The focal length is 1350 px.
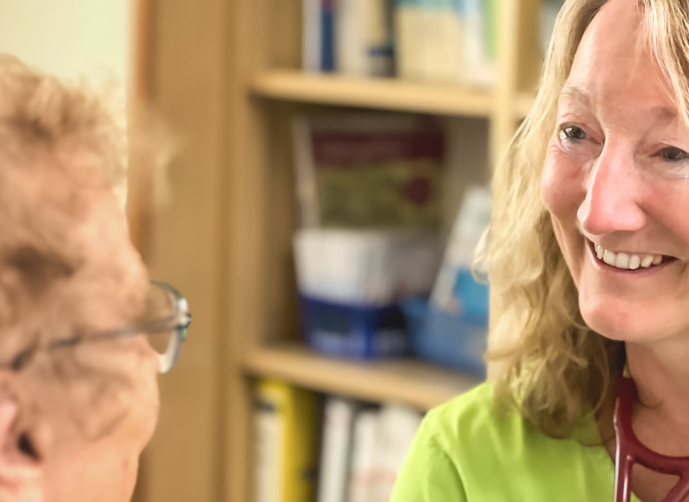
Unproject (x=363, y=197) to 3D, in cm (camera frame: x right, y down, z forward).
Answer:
(3, -10, 243)

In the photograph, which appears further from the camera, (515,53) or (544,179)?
(515,53)

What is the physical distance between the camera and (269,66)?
7.89 ft

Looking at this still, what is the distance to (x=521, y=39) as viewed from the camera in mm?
2000

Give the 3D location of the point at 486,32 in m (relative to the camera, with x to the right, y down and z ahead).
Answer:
(0.22, -0.35, 2.15)

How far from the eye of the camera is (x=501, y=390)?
4.25 ft

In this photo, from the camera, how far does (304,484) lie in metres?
2.43

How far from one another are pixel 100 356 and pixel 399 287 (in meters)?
1.65

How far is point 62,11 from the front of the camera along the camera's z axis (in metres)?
2.45

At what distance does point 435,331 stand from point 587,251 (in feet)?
3.55

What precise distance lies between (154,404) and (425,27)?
1.53 m

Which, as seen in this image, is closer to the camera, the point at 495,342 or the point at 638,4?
the point at 638,4

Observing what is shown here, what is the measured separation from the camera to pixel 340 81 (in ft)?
7.33

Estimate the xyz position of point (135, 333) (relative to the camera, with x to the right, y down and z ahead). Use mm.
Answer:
(-118, 47, 768)

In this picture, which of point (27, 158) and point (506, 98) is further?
point (506, 98)

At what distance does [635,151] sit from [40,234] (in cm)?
60

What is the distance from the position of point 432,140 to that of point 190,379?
2.01 feet

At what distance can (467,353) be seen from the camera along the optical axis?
2206 mm

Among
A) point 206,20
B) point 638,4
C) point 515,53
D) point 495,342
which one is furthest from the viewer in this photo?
point 206,20

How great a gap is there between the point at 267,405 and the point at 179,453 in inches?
7.0

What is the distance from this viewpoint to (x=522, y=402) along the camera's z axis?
1.28 m

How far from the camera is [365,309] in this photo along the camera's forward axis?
7.64 ft

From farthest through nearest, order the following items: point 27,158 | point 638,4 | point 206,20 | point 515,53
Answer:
1. point 206,20
2. point 515,53
3. point 638,4
4. point 27,158
